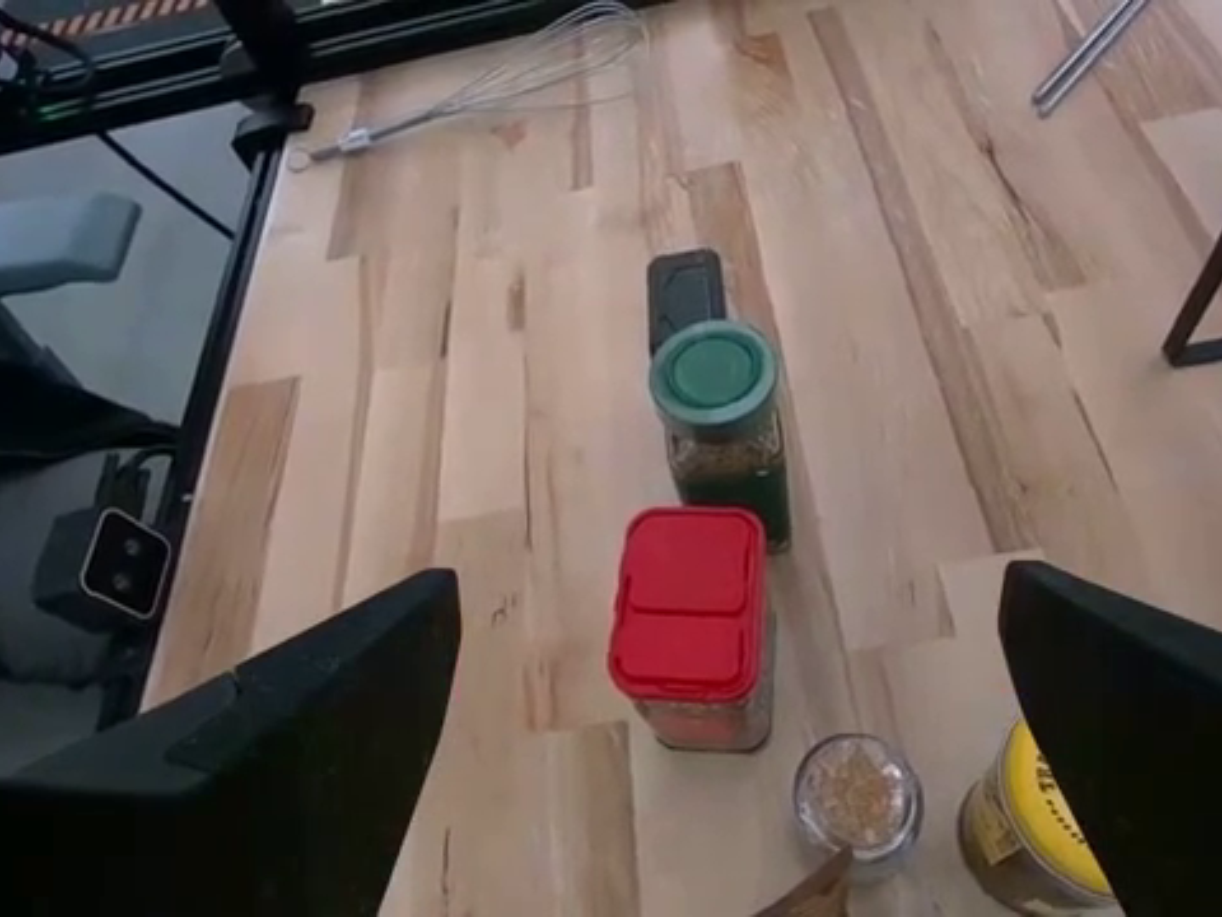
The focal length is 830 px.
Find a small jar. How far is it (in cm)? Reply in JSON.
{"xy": [859, 793], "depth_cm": 25.0}
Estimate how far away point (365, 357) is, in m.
0.47
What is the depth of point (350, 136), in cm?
58.7
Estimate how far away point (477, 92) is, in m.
0.59
